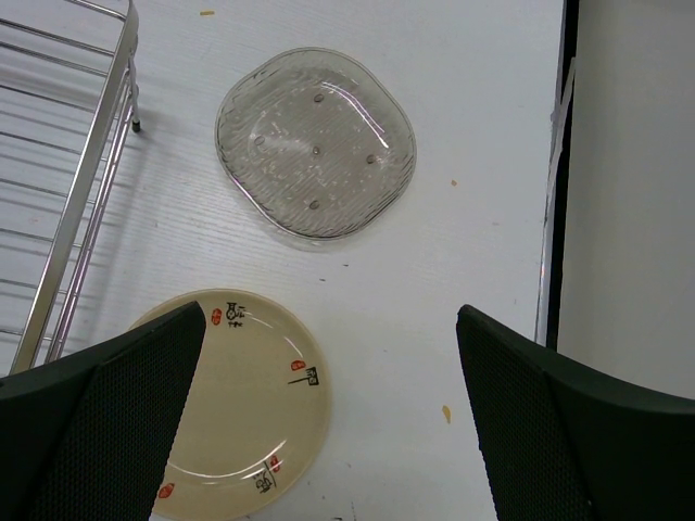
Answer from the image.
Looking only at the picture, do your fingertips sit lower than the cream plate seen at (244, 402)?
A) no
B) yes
A
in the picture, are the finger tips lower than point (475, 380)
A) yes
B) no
B
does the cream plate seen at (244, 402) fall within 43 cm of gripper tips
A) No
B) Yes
B
